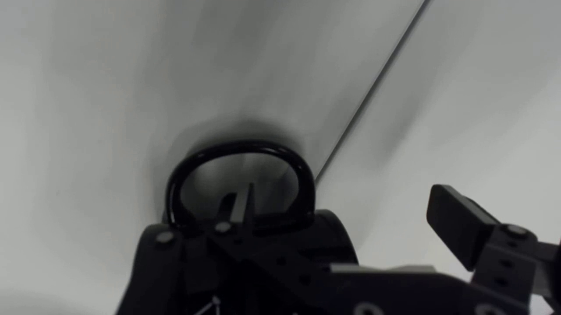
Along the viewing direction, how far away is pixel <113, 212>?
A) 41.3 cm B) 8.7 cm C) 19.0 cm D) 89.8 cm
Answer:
C
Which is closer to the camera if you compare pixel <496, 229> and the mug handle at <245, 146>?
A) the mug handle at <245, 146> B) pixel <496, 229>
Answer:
B
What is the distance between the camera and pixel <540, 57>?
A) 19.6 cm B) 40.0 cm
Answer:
A
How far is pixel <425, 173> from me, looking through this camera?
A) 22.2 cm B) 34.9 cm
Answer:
A
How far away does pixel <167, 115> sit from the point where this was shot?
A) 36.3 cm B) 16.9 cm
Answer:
B
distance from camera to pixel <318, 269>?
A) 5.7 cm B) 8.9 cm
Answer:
B
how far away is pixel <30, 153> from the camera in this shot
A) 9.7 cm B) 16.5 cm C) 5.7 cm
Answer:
B
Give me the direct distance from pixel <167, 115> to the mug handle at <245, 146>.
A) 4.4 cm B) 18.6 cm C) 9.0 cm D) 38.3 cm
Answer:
A
